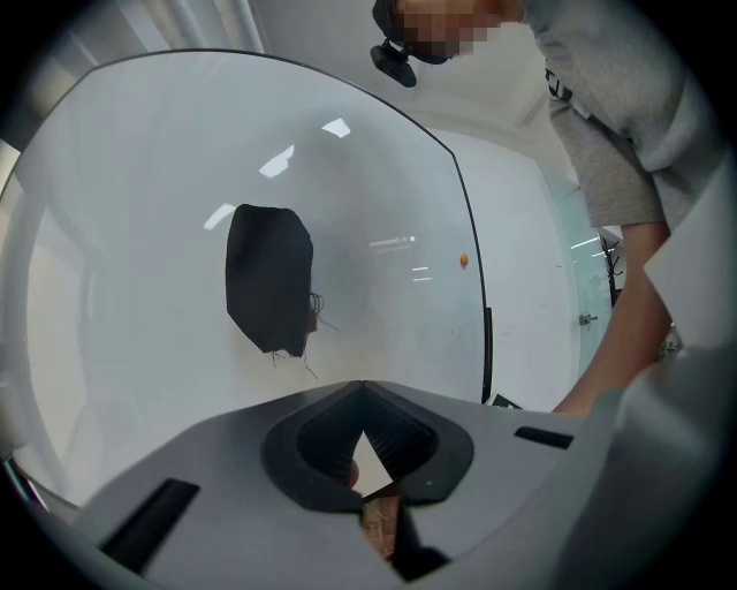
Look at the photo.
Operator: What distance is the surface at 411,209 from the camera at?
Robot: 31.8 cm
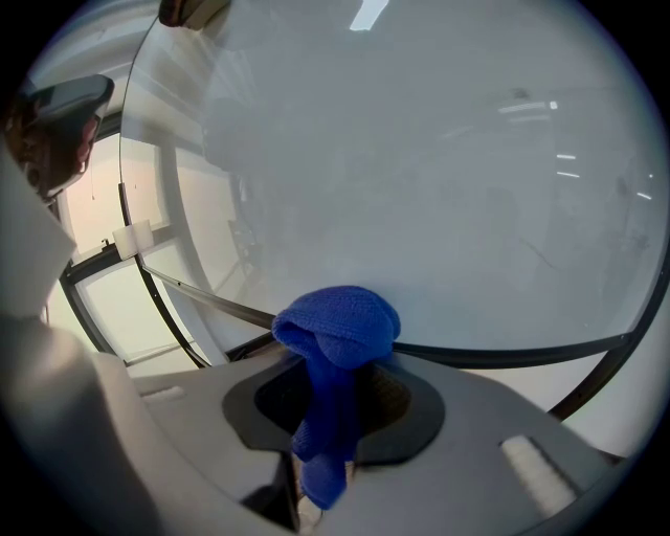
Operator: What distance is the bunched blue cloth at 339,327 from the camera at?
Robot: 8.0 cm
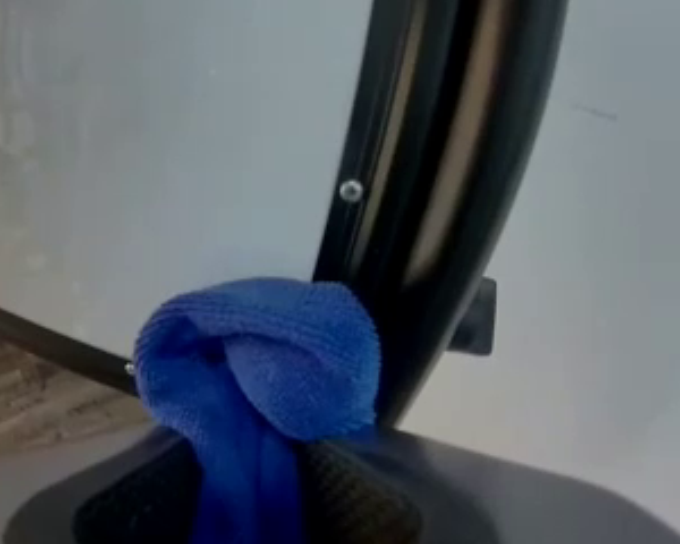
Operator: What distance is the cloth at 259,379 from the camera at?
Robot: 8.5 cm
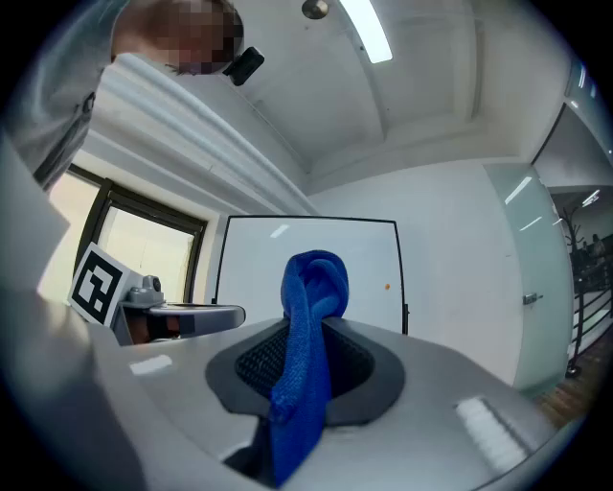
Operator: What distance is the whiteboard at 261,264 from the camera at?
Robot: 89.9 cm
